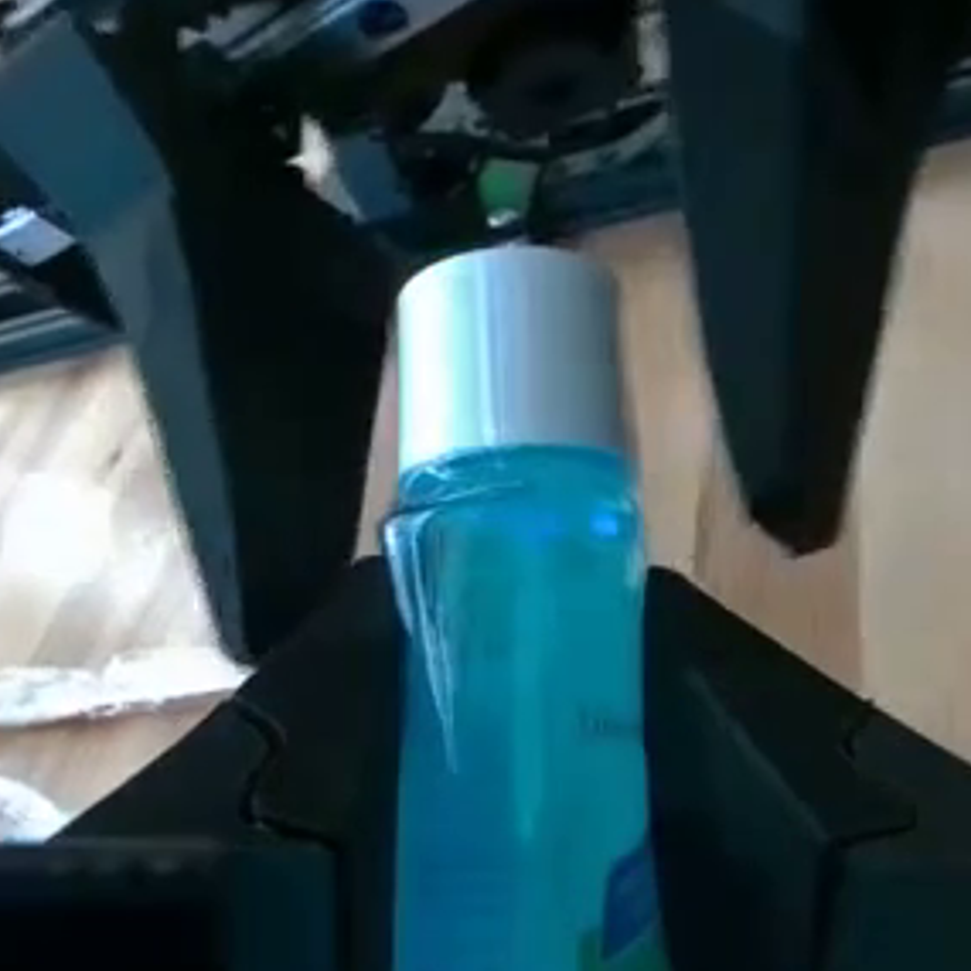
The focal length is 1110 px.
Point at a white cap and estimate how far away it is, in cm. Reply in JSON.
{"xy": [509, 311], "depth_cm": 10.1}
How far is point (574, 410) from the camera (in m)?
0.10
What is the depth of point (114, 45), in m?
0.13
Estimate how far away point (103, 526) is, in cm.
46.9
